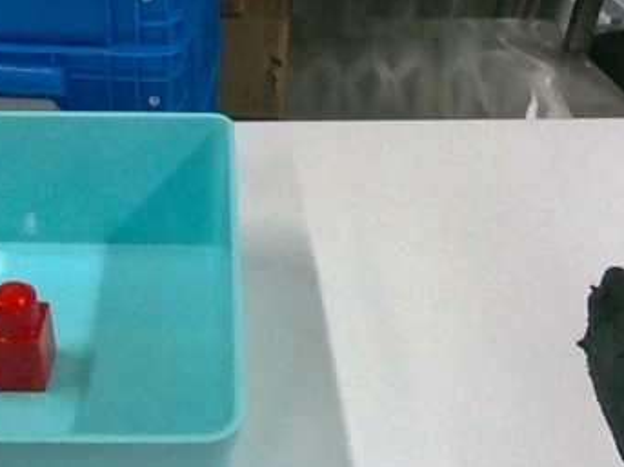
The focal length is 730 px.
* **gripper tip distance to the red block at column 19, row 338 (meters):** 0.30
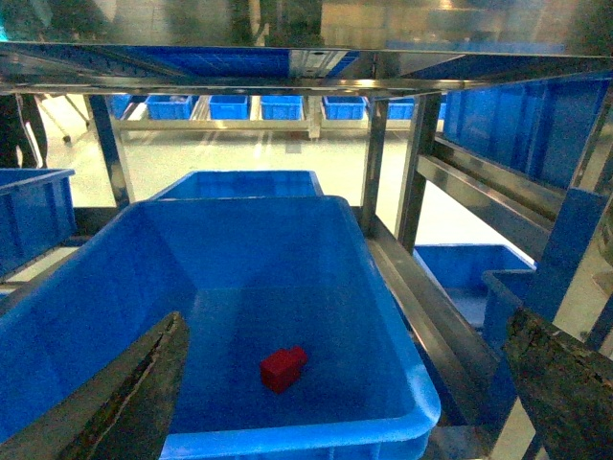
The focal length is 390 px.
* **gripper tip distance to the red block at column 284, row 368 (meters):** 0.38
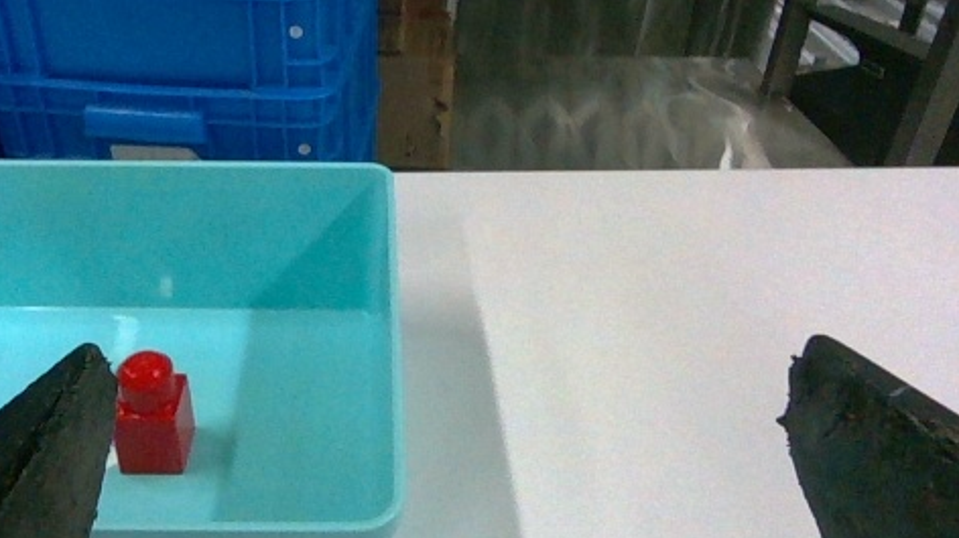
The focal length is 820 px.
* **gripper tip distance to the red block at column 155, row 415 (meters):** 0.30
